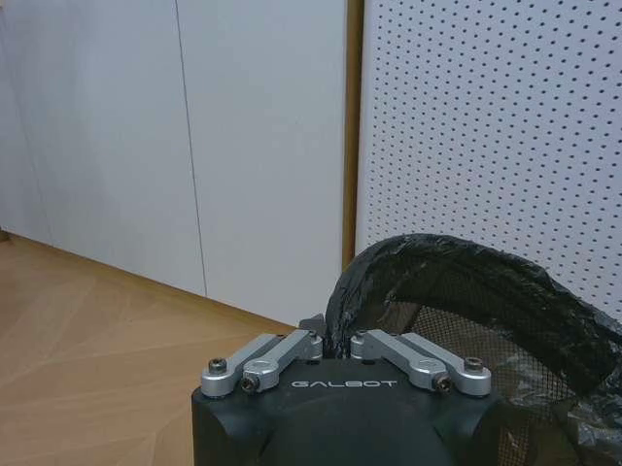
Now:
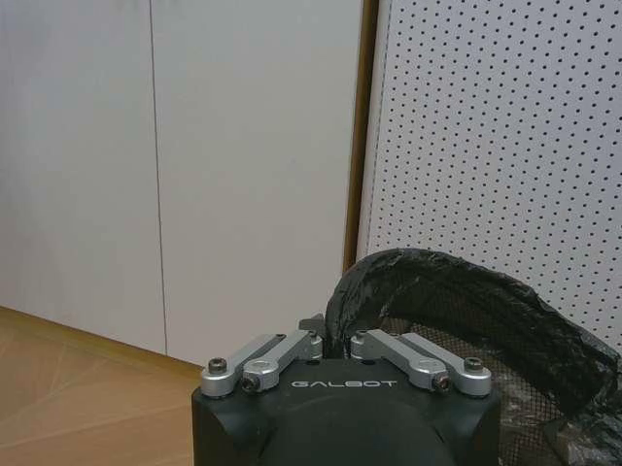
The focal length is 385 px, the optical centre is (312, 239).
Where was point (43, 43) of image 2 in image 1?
[107, 34]
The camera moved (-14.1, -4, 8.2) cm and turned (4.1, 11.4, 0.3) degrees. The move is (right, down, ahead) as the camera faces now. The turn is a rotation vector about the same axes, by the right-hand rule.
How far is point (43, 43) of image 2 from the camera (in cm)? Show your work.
In image 1: (107, 34)
Lens distortion: small
Corrected for the turn = (107, 34) rotated by (-4.1, -11.4, -0.3) degrees = (5, 44)
Shift in x = 5 - 43 = -38 px
Pixels from centre = 5 - 312 = -307 px
Depth = (focal length * move right - pixels from centre * move ahead) / shift = (385 * (-14.1) - (-307) * 8.2) / (-38) = (-5428.5 - (-2517.4)) / (-38) = -2911.1 / (-38) = 76.6 cm
